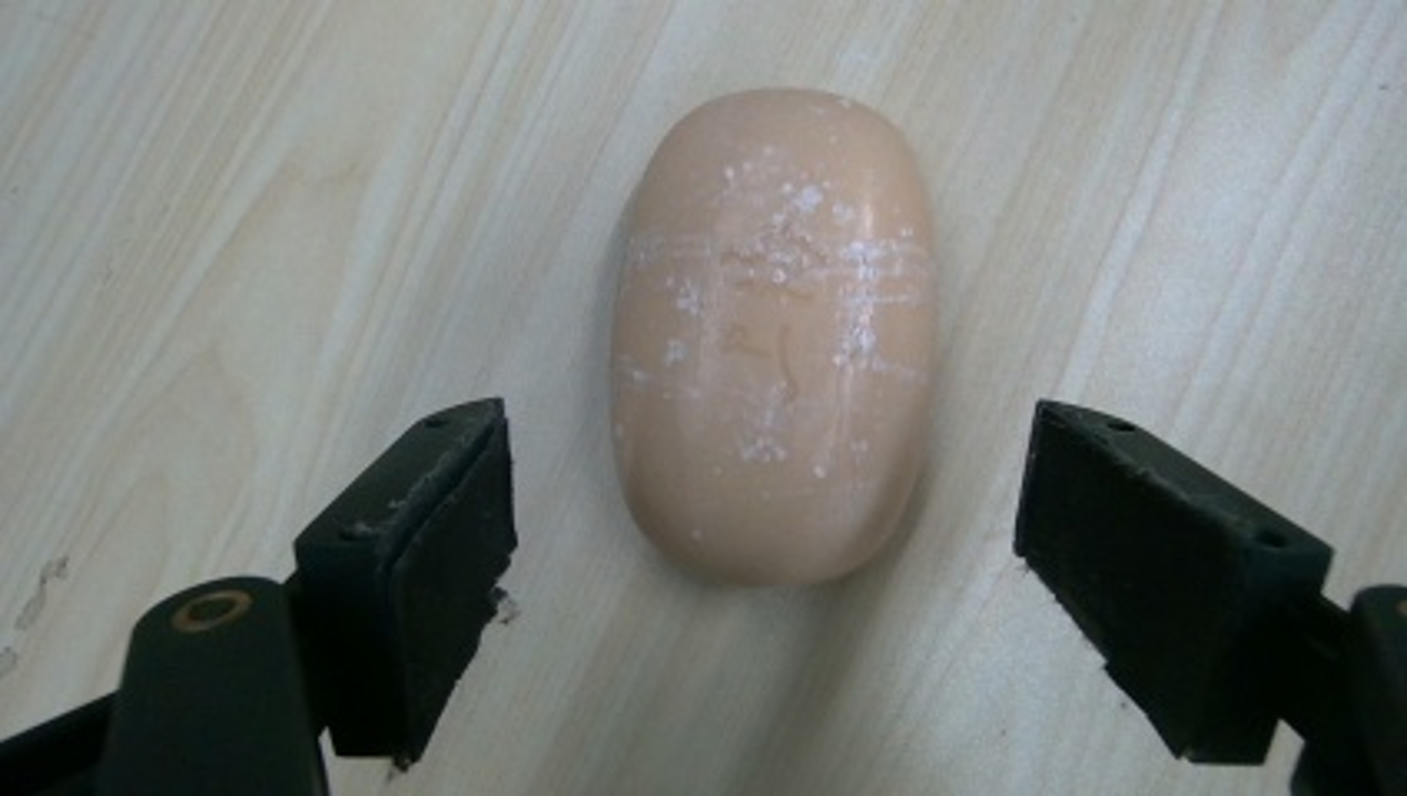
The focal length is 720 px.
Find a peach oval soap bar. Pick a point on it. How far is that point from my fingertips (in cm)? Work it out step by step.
Where the fingertips would meet: pixel (765, 446), depth ≈ 11.4 cm
Peach oval soap bar: pixel (774, 339), depth ≈ 12.1 cm
Forward = object depth - fingertip depth = 12.1 - 11.4 = 0.7 cm
Right of the fingertips ≈ 0.2 cm
Down from the fingertips ≈ -1.7 cm
Total distance = √(forward² + right² + down²) = √(0.7² + 0.2² + (-1.7)²) = 1.8 cm
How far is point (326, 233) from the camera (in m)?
0.16
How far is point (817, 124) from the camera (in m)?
0.13
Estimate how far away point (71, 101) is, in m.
0.17
